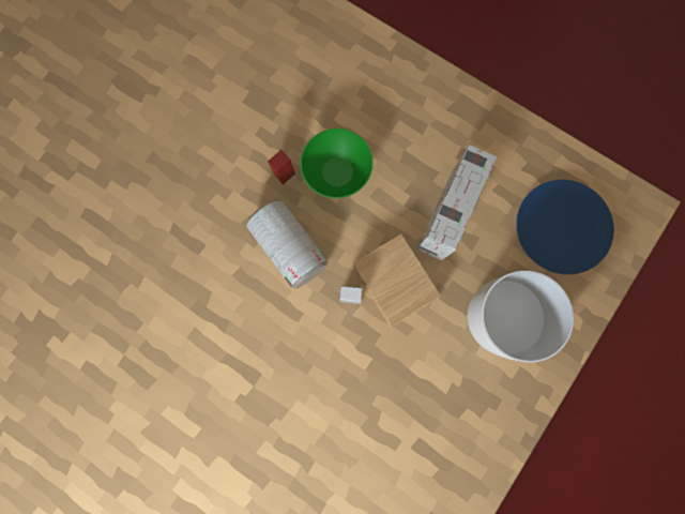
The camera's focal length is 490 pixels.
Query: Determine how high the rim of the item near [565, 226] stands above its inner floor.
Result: About 0.01 m.
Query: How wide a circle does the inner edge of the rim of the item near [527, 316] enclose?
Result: About 0.12 m.
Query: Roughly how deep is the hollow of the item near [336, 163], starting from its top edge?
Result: About 0.04 m.
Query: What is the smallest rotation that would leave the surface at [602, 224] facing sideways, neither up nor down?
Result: About 67°.
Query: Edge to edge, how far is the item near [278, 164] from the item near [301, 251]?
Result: About 0.03 m.
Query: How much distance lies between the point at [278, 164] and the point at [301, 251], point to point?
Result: About 0.13 m.
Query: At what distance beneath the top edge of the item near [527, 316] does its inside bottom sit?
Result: About 0.09 m.
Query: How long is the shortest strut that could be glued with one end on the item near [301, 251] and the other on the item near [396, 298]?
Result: About 0.04 m.
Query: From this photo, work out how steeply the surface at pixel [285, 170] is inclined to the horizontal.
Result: About 89°.
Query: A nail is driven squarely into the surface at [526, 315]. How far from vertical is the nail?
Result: About 0°.
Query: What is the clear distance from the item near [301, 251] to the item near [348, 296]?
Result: About 0.04 m.
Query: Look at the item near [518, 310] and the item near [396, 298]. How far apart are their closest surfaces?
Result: About 0.05 m.
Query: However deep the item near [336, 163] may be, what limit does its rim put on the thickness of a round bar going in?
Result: About 0.10 m.
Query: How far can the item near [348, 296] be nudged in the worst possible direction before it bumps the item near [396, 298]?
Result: About 0.01 m.
